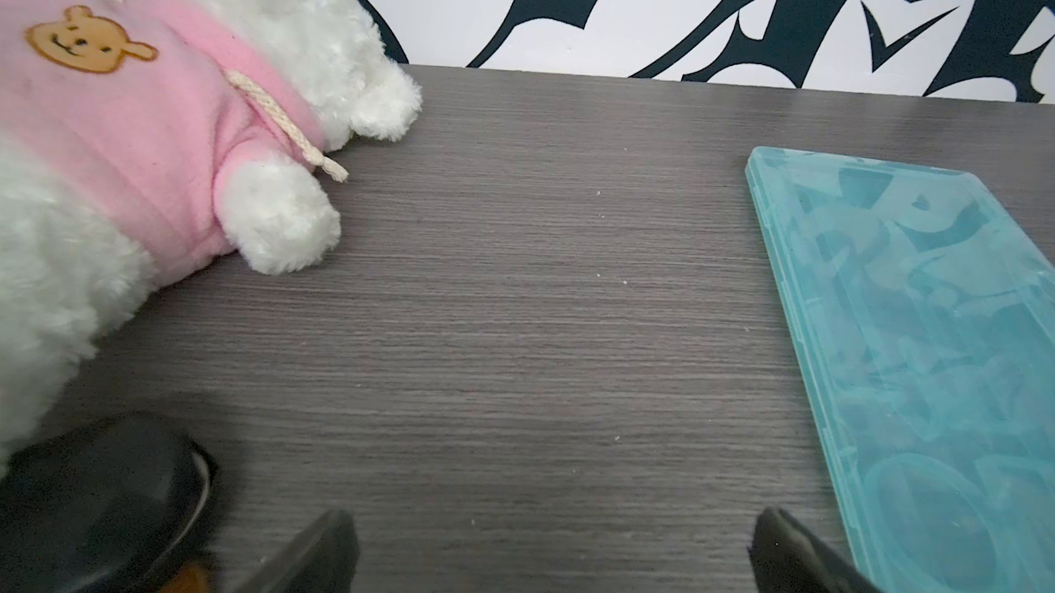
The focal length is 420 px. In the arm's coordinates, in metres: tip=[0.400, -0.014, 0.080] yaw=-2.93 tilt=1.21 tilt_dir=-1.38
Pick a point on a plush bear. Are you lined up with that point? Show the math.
Plush bear: pixel (139, 115)
Spot straight below the gripper: (531, 591)
Error right in the image ≈ -0.171 m
Error up in the image ≈ 0.146 m
Image right, in the arm's axes = (cos(yaw), sin(yaw)) = (cos(-2.93), sin(-2.93)) = (-0.978, -0.210)
Image up, in the arm's axes = (-sin(yaw), cos(yaw)) = (0.210, -0.978)
Move = error right × image right + error up × image up = -0.171 × (-0.978, -0.210) + 0.146 × (0.210, -0.978) = (0.198, -0.107) m
Target = tip + move = (0.400, -0.014) + (0.198, -0.107) = (0.598, -0.121) m
Distance to move = √(0.198² + (-0.107)²) = 0.225 m
Lined up (within 0.02 m)? 0.225 ≥ 0.02, so no
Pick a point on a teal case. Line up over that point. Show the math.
Teal case: pixel (968, 372)
Spot straight below the gripper: (531, 591)
Error right in the image ≈ 0.211 m
Error up in the image ≈ 0.084 m
Image right, in the arm's axes = (cos(yaw), sin(yaw)) = (cos(-2.93), sin(-2.93)) = (-0.978, -0.210)
Image up, in the arm's axes = (-sin(yaw), cos(yaw)) = (0.210, -0.978)
Move = error right × image right + error up × image up = 0.211 × (-0.978, -0.210) + 0.084 × (0.210, -0.978) = (-0.189, -0.126) m
Target = tip + move = (0.400, -0.014) + (-0.189, -0.126) = (0.211, -0.140) m
Distance to move = √((-0.189)² + (-0.126)²) = 0.227 m
Lined up before the move (within 0.02 m)? 0.227 ≥ 0.02, so no
